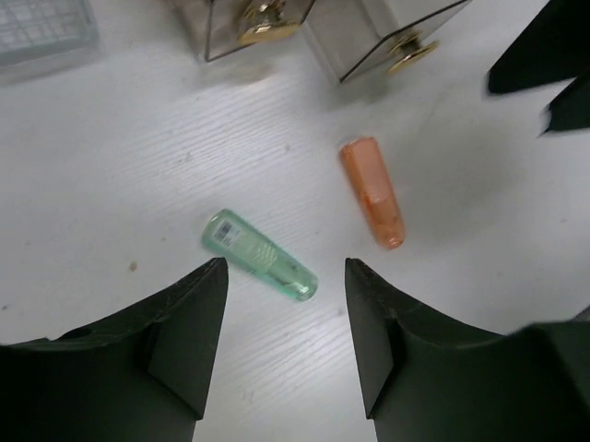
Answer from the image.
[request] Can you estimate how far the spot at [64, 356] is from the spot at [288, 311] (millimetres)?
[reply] Looks like 208 millimetres.
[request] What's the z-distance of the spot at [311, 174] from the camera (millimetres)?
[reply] About 261 millimetres.
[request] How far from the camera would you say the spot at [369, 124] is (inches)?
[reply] Somewhere near 10.9 inches.
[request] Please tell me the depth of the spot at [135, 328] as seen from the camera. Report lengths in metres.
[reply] The camera is 0.078 metres from the spot at [135, 328].
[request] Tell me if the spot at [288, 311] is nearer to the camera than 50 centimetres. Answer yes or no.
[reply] Yes
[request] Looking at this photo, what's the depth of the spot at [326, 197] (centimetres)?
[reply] Close to 26.4 centimetres.
